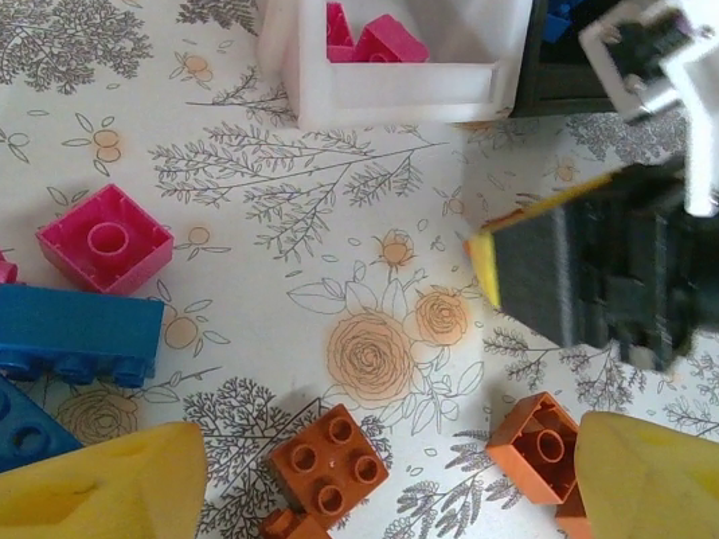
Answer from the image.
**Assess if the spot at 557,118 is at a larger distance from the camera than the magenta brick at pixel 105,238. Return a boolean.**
True

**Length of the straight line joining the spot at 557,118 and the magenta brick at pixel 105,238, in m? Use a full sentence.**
The segment joining the spot at 557,118 and the magenta brick at pixel 105,238 has a length of 0.280 m.

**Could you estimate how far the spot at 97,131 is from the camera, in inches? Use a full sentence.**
The spot at 97,131 is at a depth of 8.9 in.

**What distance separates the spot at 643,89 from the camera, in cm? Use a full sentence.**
Seen from the camera, the spot at 643,89 lies at a depth of 17.0 cm.

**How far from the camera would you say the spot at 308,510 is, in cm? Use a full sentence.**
The range from the camera to the spot at 308,510 is 17.7 cm.

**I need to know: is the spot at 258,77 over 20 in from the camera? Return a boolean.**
False

